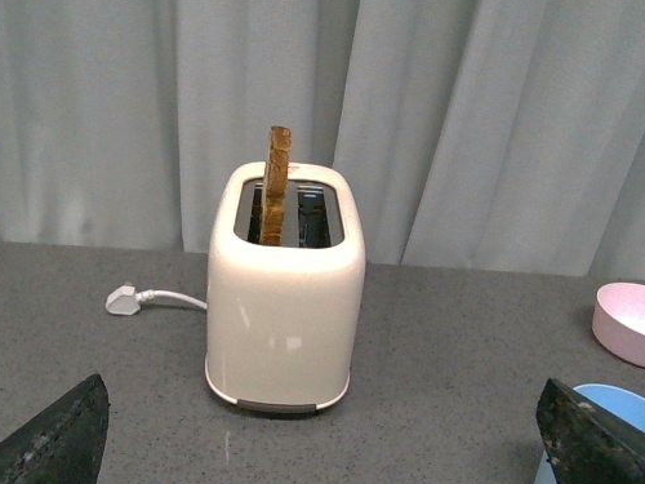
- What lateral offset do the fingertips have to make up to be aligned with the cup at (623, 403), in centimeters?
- 26.3 centimeters right
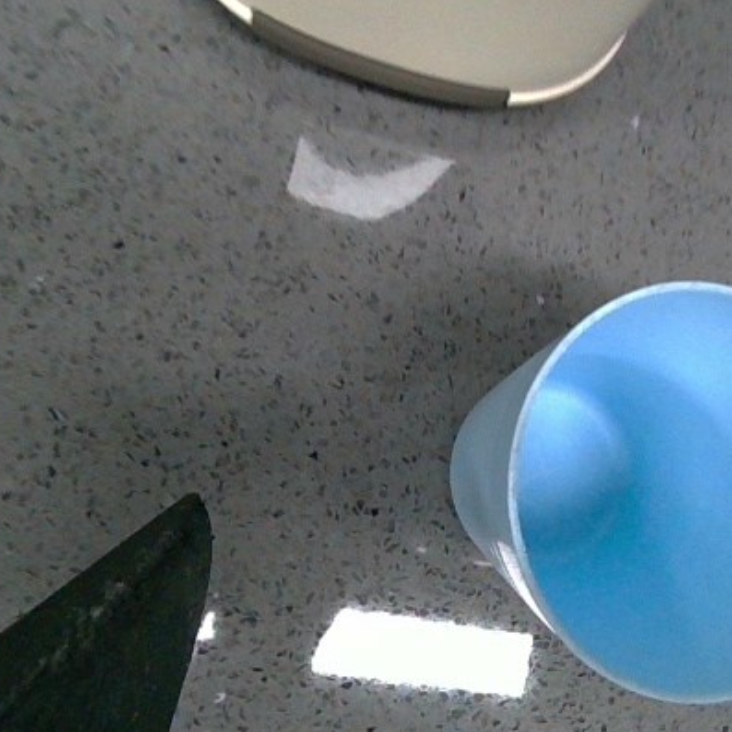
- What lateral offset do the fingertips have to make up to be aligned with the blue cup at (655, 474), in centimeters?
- 4.9 centimeters right
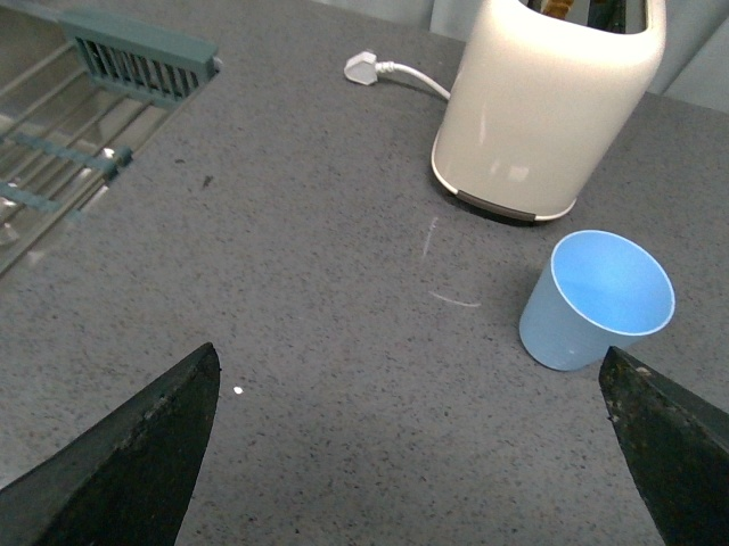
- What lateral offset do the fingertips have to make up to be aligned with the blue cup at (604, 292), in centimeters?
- 16.6 centimeters right
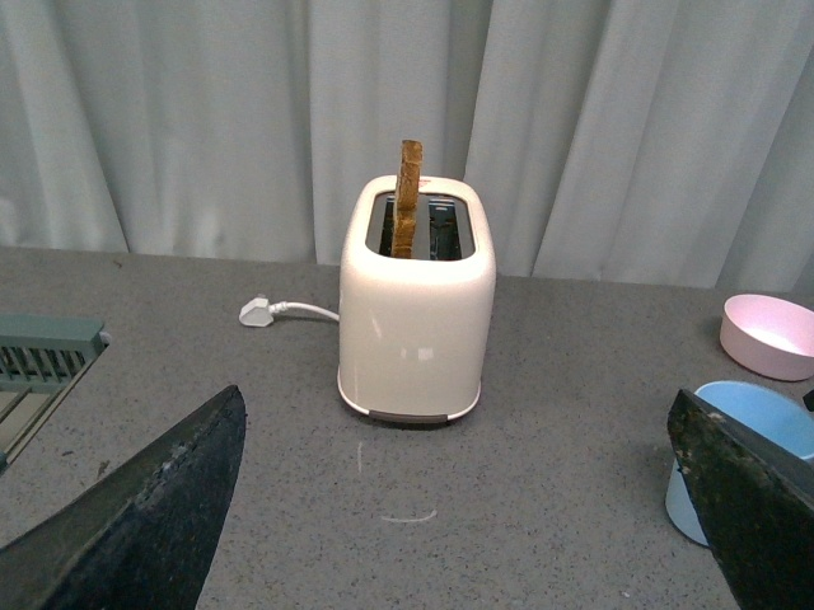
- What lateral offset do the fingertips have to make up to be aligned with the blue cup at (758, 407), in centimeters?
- 27.3 centimeters right
